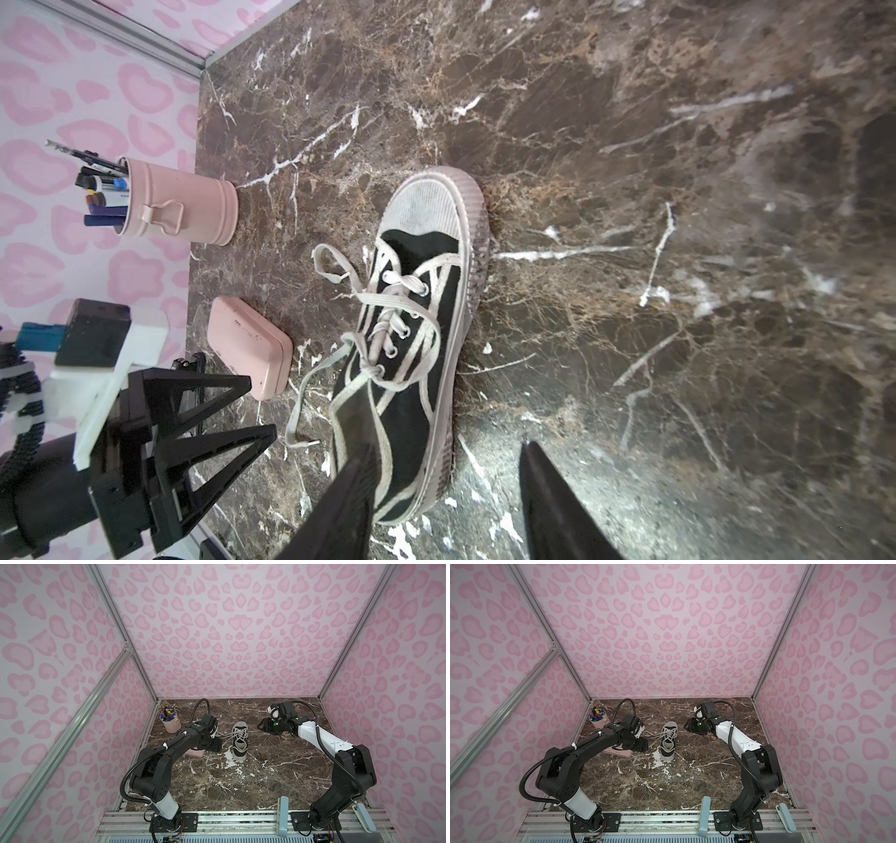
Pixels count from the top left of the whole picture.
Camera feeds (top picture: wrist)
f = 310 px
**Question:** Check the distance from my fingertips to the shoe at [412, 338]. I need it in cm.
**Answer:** 11.9cm

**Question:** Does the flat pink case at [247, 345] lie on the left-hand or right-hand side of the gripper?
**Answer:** left

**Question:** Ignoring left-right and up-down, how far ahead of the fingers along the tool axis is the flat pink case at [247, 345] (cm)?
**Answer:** 24.2cm

